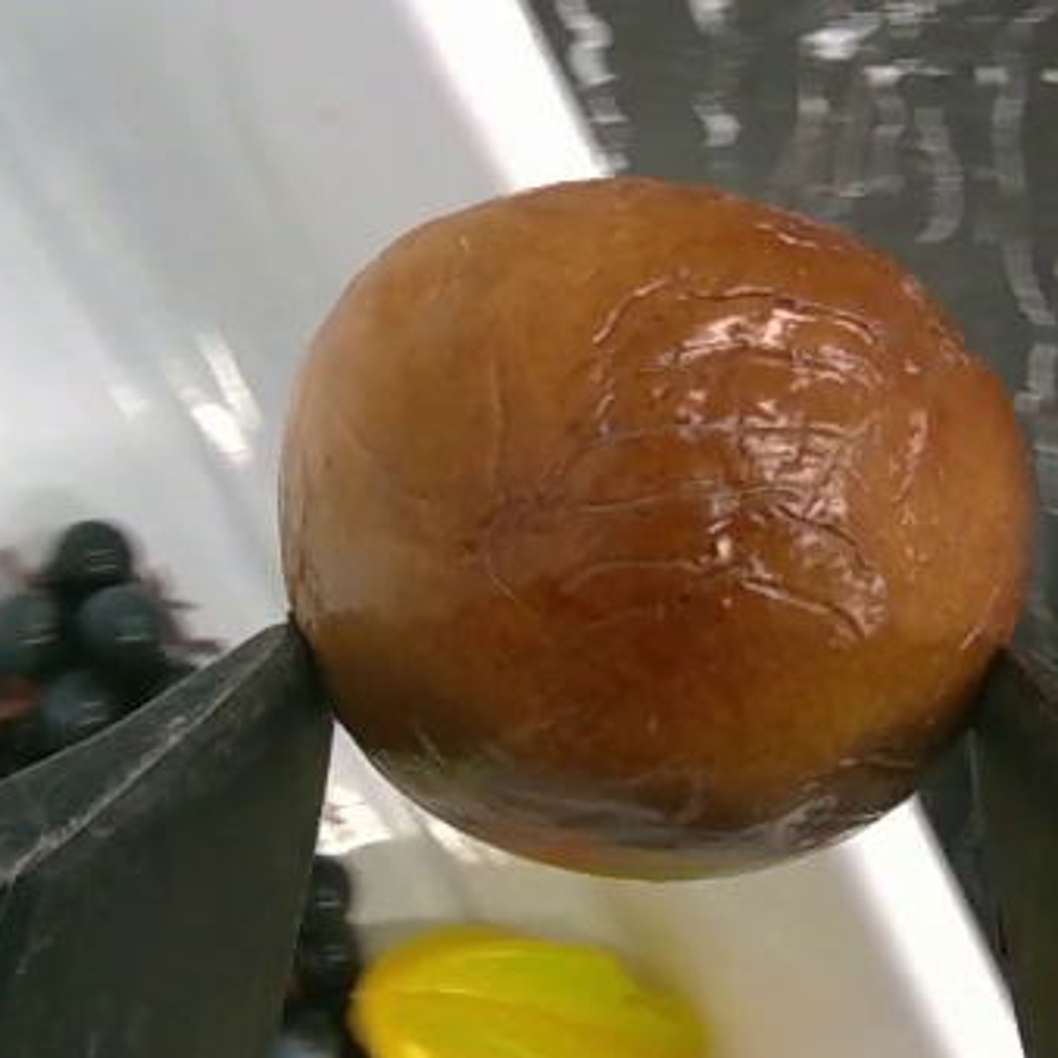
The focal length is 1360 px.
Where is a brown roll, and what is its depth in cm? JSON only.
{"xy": [650, 507], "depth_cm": 11.2}
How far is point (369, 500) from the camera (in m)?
0.12
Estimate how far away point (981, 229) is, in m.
0.41
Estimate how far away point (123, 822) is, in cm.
9.3
